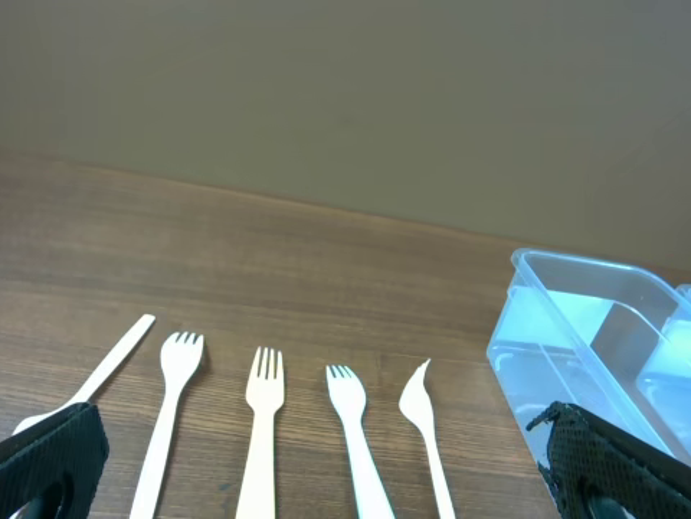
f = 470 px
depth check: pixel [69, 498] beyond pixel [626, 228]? no
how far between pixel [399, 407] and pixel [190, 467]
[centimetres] 15.0 centimetres
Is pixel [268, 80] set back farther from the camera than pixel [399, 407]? yes
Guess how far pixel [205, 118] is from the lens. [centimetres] 56.3 centimetres
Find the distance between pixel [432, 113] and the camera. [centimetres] 56.7 centimetres
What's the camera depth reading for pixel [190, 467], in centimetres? 26.4 centimetres
